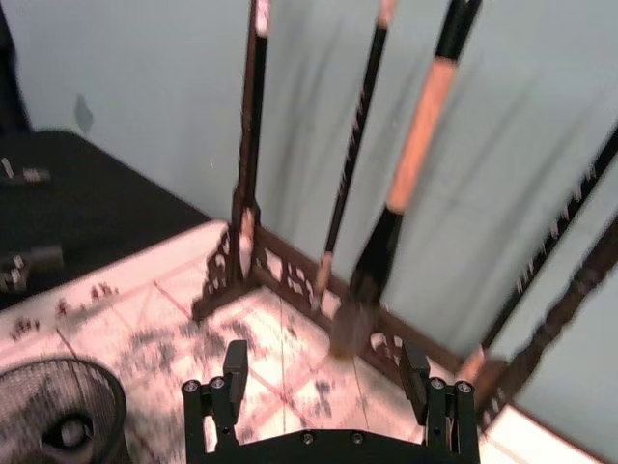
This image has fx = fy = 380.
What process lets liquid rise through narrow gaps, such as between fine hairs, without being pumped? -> Capillary action
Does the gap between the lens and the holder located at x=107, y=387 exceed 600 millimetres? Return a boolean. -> False
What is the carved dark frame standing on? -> A pale, patterned surface
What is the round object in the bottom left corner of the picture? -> A dark mesh cup or container
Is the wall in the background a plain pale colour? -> Yes, pale blue-grey
